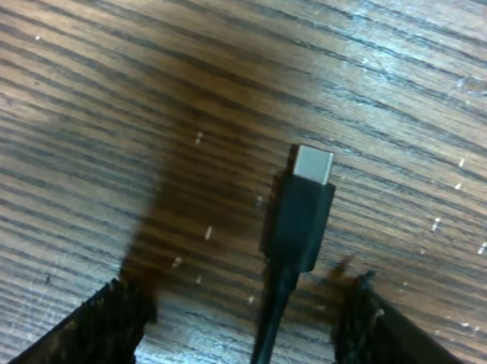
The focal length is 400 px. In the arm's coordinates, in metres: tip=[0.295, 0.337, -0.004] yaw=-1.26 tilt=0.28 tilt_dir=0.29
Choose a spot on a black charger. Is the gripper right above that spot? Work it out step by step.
Black charger: at (296, 227)
Going straight down, the gripper lands at: (245, 296)
Offset right in the picture ~ 0.011 m
Offset up in the picture ~ 0.018 m
Picture right, in the arm's axes = (cos(yaw), sin(yaw)) = (cos(-1.26), sin(-1.26)) = (0.306, -0.952)
Picture up, in the arm's axes = (-sin(yaw), cos(yaw)) = (0.952, 0.306)
Move = offset right * picture right + offset up * picture up = 0.011 * (0.306, -0.952) + 0.018 * (0.952, 0.306) = (0.021, -0.005) m
New position = tip + move = (0.295, 0.337) + (0.021, -0.005) = (0.316, 0.332) m
Distance to move = sqrt(0.021**2 + (-0.005)**2) = 0.022 m
Lined up (within 0.02 m)? 0.022 >= 0.02, so no
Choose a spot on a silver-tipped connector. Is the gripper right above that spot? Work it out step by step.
Silver-tipped connector: at (310, 172)
Going straight down, the gripper lands at: (245, 296)
Offset right in the picture ~ 0.014 m
Offset up in the picture ~ 0.031 m
Picture right, in the arm's axes = (cos(yaw), sin(yaw)) = (cos(-1.26), sin(-1.26)) = (0.306, -0.952)
Picture up, in the arm's axes = (-sin(yaw), cos(yaw)) = (0.952, 0.306)
Move = offset right * picture right + offset up * picture up = 0.014 * (0.306, -0.952) + 0.031 * (0.952, 0.306) = (0.034, -0.004) m
New position = tip + move = (0.295, 0.337) + (0.034, -0.004) = (0.329, 0.333) m
Distance to move = sqrt(0.034**2 + (-0.004)**2) = 0.034 m
Lined up (within 0.02 m)? 0.034 >= 0.02, so no
